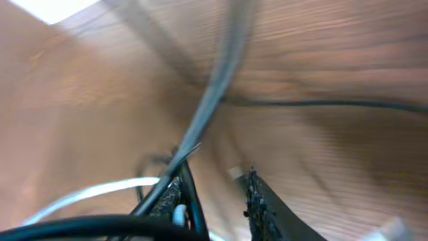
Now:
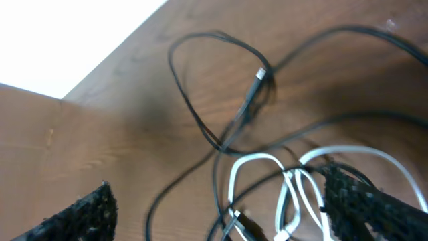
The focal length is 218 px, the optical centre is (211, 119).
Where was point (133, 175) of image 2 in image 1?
[126, 125]
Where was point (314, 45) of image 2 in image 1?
[381, 37]
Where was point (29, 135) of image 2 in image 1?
[7, 51]
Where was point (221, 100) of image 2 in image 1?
[252, 70]
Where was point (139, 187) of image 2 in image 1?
[130, 139]
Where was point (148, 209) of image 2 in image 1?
[137, 163]
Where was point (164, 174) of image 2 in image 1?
[164, 132]
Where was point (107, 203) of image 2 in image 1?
on the gripper
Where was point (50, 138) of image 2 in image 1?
[32, 63]
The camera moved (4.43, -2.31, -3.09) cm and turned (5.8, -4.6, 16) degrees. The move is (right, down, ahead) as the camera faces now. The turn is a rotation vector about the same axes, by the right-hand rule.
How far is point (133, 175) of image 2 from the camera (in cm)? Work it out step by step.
Same point in image 1: (126, 125)
Lens distortion: small
With the camera's turn undone = (126, 125) rotated by (-5.8, 4.6, -16) degrees = (152, 167)
Shift in x = 152 - 133 = 19 px
Pixels from centre = 152 - 211 = -59 px
Depth = (focal length * move right - pixels from centre * move ahead) / shift = (218 * 4.43 - (-59) * (-3.09)) / 19 = (965.74 - 182.31) / 19 = 783.43 / 19 = 41.2 cm
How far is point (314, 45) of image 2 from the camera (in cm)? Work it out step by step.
Same point in image 1: (381, 37)
Lens distortion: small
With the camera's turn undone = (381, 37) rotated by (-5.8, 4.6, -16) degrees = (375, 11)
Shift in x = 375 - 314 = 61 px
Pixels from centre = 375 - 211 = 164 px
Depth = (focal length * move right - pixels from centre * move ahead) / shift = (218 * 4.43 - 164 * (-3.09)) / 61 = (965.74 - (-506.76)) / 61 = 1472.5 / 61 = 24.1 cm
